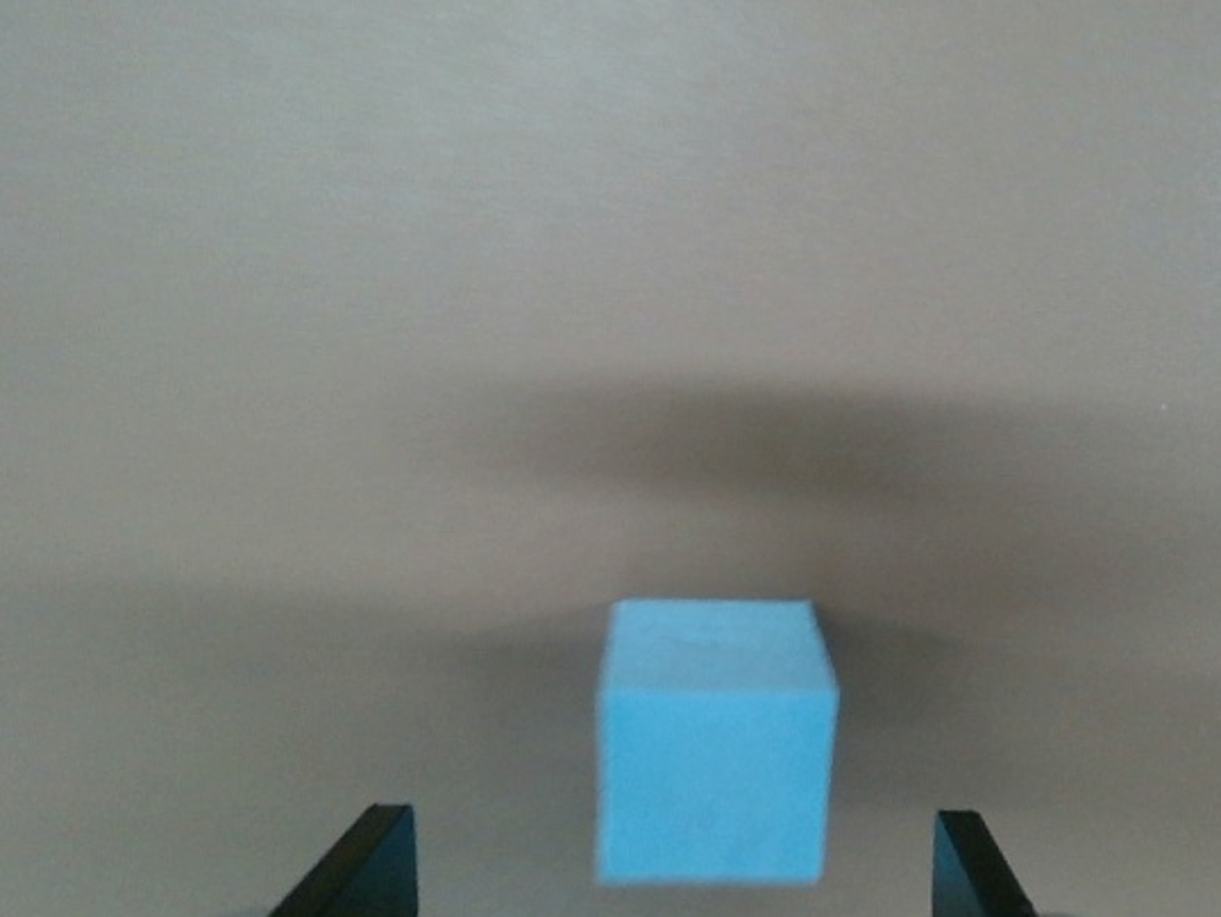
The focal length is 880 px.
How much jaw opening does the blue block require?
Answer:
Around 5.4cm.
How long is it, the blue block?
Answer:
Around 7.7cm.
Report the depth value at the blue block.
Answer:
Around 20.4cm.
